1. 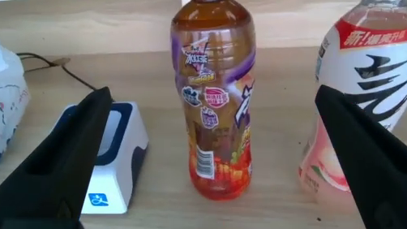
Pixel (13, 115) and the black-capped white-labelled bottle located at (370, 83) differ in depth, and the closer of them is the black-capped white-labelled bottle located at (370, 83).
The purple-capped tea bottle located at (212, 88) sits 18.7 centimeters from the camera.
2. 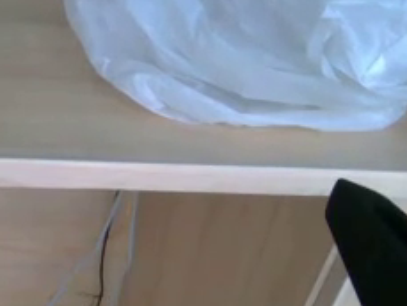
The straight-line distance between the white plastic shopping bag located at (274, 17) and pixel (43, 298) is 77.3 centimeters.
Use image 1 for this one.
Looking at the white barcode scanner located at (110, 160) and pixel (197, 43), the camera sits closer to pixel (197, 43).
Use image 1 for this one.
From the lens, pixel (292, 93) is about 40.1 centimeters away.
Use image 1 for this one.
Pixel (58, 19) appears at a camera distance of 56.1 centimeters.
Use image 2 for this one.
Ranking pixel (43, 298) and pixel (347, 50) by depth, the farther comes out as pixel (43, 298).
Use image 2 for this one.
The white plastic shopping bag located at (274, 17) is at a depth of 31.9 centimeters.
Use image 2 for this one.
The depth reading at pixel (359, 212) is 13.0 centimeters.
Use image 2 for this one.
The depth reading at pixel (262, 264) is 51.8 centimeters.
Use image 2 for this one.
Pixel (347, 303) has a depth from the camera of 44.2 centimeters.
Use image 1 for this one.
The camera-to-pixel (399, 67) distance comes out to 15.7 centimeters.
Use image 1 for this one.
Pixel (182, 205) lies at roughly 26.4 centimeters from the camera.
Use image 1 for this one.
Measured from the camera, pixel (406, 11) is 15.6 centimeters away.
